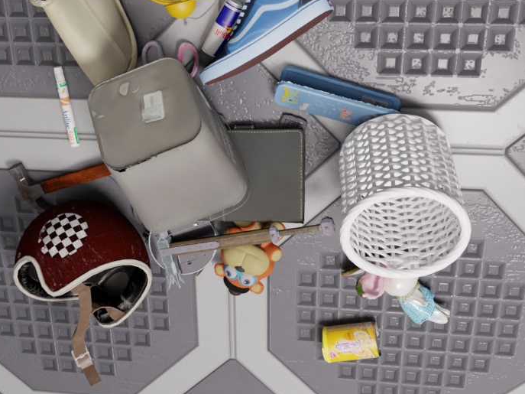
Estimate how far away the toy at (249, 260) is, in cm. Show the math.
Edges: (253, 221), (253, 293)
Actual span ~ 13.0 cm
Span in the image = 293 - 221 = 72 px
Focal length ~ 700 px
Depth = focal length * actual span / span in the image = 700 * 13.0 / 72 = 126.4 cm
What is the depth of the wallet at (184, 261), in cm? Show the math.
Edges: (149, 252), (215, 252)
Actual span ~ 12.5 cm
Span in the image = 215 - 149 = 66 px
Depth = focal length * actual span / span in the image = 700 * 12.5 / 66 = 132.6 cm
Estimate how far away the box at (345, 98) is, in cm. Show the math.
Edges: (279, 77), (399, 110)
Actual span ~ 20.3 cm
Span in the image = sqrt((399 - 279)**2 + (110 - 77)**2) = 124 px
Depth = focal length * actual span / span in the image = 700 * 20.3 / 124 = 114.6 cm
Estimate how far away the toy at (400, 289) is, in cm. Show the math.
Edges: (344, 271), (447, 323)
Actual span ~ 20.5 cm
Span in the image = sqrt((447 - 344)**2 + (323 - 271)**2) = 115 px
Depth = focal length * actual span / span in the image = 700 * 20.5 / 115 = 124.8 cm
